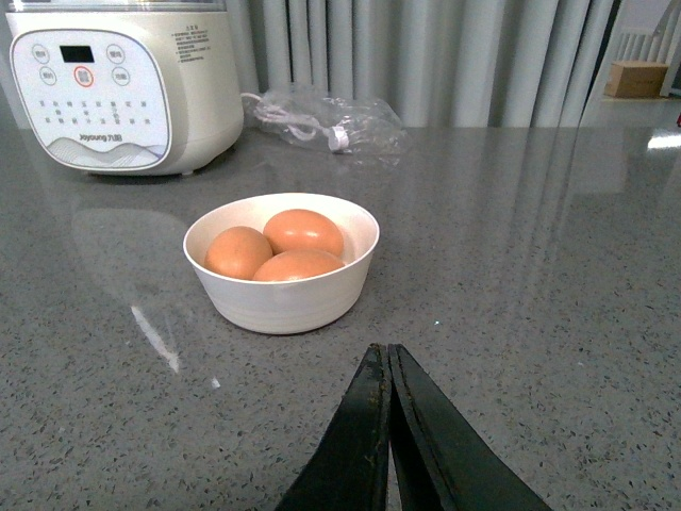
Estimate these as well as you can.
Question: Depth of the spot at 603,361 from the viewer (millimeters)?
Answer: 228 mm

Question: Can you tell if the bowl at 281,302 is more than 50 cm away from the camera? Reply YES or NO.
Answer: NO

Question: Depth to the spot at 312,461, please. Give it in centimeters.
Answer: 6.4 cm

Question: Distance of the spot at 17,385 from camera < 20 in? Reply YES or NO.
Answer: YES

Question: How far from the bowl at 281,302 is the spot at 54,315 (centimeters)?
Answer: 15.7 cm

